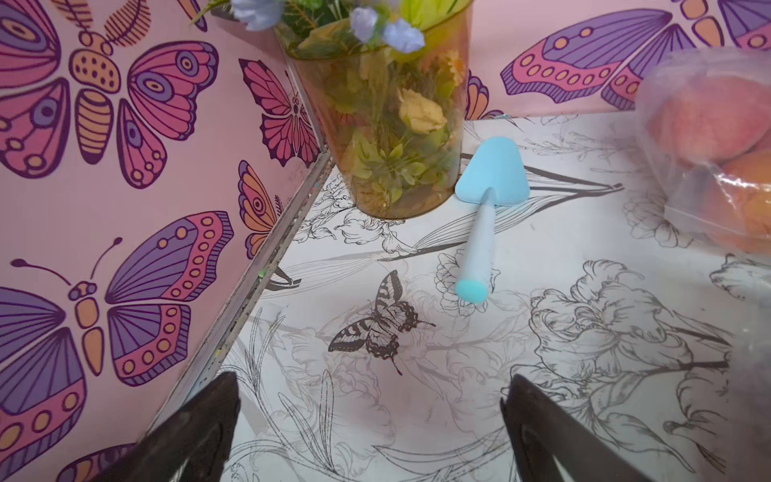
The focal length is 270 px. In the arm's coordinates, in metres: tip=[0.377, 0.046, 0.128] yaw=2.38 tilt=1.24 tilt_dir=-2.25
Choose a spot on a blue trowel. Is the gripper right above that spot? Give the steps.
Blue trowel: at (488, 196)
Spot straight below the gripper: (411, 446)
Offset right in the image ≈ 0.101 m
Offset up in the image ≈ 0.189 m
Image right, in the arm's axes = (cos(yaw), sin(yaw)) = (cos(2.38), sin(2.38)) = (-0.724, 0.690)
Image up, in the arm's axes = (-sin(yaw), cos(yaw)) = (-0.690, -0.724)
Move = offset right * image right + offset up * image up = 0.101 * (-0.724, 0.690) + 0.189 * (-0.690, -0.724) = (-0.204, -0.067) m
Goal = tip + move = (0.377, 0.046) + (-0.204, -0.067) = (0.173, -0.021) m
Length of the move = sqrt((-0.204)^2 + (-0.067)^2) = 0.215 m
Lined up (within 0.02 m)? 0.215 >= 0.02, so no
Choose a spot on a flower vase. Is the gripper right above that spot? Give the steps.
Flower vase: at (388, 124)
Spot straight below the gripper: (411, 446)
Offset right in the image ≈ 0.012 m (measured in the arm's xy plane; from this camera angle, the point appears left of the landing spot)
Offset up in the image ≈ 0.199 m
Image right, in the arm's axes = (cos(yaw), sin(yaw)) = (cos(2.38), sin(2.38)) = (-0.724, 0.690)
Image up, in the arm's axes = (-sin(yaw), cos(yaw)) = (-0.690, -0.724)
Move = offset right * image right + offset up * image up = 0.012 * (-0.724, 0.690) + 0.199 * (-0.690, -0.724) = (-0.146, -0.136) m
Goal = tip + move = (0.377, 0.046) + (-0.146, -0.136) = (0.231, -0.090) m
Length of the move = sqrt((-0.146)^2 + (-0.136)^2) = 0.200 m
Lined up (within 0.02 m)? 0.200 >= 0.02, so no
